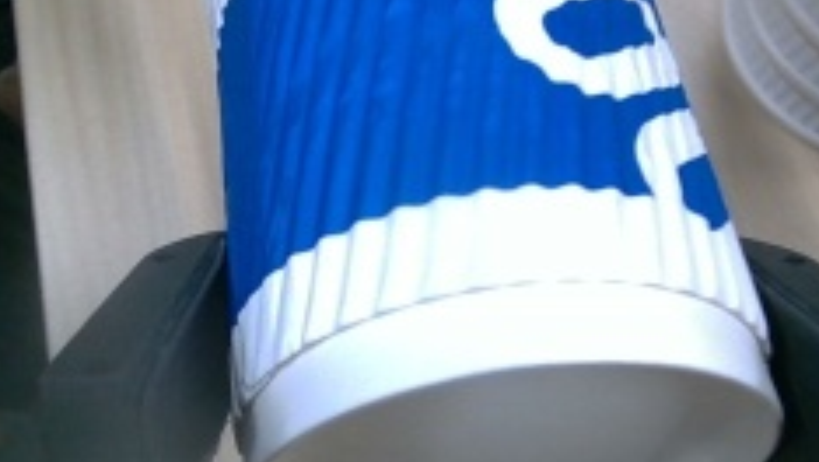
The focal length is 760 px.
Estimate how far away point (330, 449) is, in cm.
6.1
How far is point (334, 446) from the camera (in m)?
0.060
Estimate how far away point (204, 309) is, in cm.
7.6
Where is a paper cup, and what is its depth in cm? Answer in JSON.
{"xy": [509, 404], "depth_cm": 5.8}
